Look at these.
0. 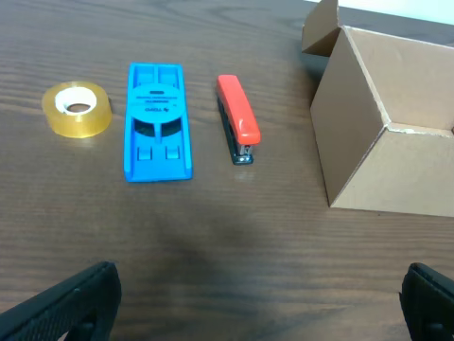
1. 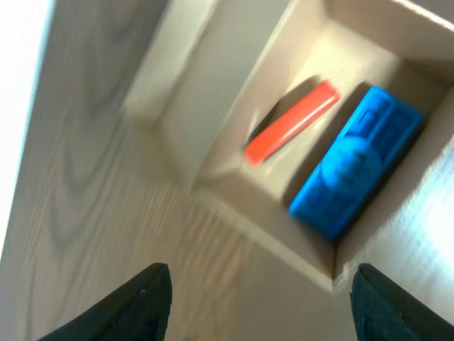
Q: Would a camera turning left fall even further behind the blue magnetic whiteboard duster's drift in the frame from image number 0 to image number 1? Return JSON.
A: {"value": "yes"}
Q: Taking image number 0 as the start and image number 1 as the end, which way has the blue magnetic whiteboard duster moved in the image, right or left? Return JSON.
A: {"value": "right"}
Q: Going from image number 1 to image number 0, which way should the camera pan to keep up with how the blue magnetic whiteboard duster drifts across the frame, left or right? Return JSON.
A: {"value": "left"}
